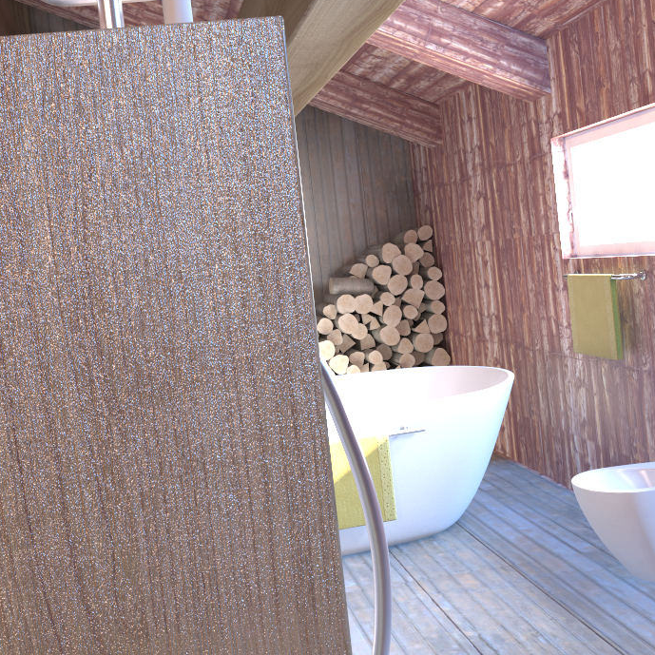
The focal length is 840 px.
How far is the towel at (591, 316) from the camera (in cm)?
367.5
